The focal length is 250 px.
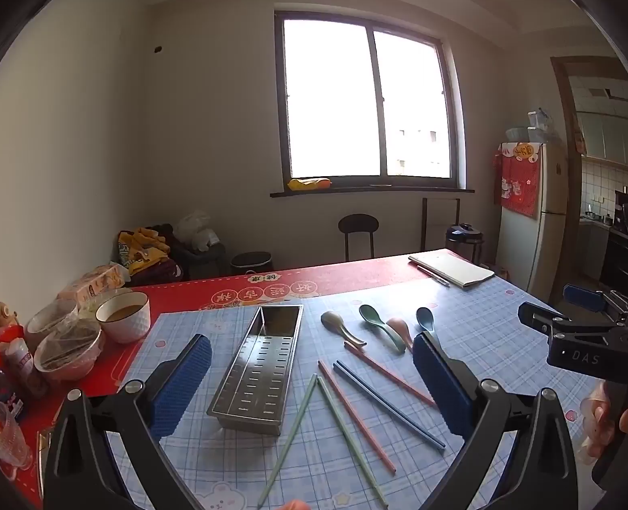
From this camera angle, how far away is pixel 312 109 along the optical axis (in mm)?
1428

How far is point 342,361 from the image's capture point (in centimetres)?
38.6

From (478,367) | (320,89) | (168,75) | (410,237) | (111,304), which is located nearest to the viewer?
(478,367)

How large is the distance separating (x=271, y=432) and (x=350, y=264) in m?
0.62

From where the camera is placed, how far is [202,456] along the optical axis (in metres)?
0.21

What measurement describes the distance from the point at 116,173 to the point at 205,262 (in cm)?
66.9

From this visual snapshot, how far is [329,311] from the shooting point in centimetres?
51.3

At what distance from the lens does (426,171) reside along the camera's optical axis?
5.629ft

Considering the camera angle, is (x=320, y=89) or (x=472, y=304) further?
(x=320, y=89)

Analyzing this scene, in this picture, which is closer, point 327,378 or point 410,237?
point 327,378

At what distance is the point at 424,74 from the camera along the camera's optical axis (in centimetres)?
147.4

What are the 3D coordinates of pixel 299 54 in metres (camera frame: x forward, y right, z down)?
(1.279, -0.092, -1.366)

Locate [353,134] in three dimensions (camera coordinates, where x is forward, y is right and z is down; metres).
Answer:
(1.528, 0.269, -0.814)

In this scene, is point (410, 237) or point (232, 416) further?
point (410, 237)

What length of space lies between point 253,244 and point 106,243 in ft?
2.78

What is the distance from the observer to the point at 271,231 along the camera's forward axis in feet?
4.77

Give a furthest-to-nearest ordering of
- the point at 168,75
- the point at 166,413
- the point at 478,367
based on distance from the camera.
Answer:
1. the point at 168,75
2. the point at 478,367
3. the point at 166,413

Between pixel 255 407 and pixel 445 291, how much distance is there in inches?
20.84

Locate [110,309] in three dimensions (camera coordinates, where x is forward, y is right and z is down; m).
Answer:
(0.451, -0.507, 0.130)

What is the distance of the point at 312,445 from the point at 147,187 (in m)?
1.53

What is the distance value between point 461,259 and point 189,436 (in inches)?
35.34

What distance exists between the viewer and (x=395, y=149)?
1.62 m

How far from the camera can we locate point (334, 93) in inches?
55.80
